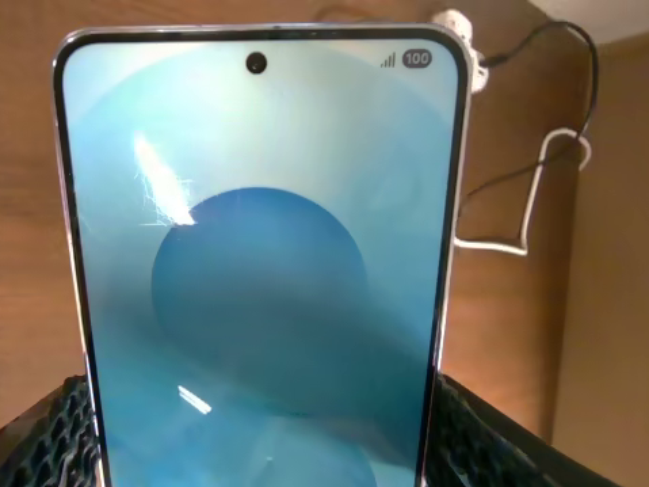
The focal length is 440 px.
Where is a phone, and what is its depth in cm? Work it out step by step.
Position in the image: (259, 137)
Edge pixels: (72, 256), (449, 256)
Apparent size = 449 - 72 = 377 px
True size ~ 7.1 cm
Distance = focal length * true size / apparent size = 440 * 7.1 / 377 = 8.3 cm
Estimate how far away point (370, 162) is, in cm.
7.8
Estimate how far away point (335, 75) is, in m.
0.075
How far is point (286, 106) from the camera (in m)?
0.077
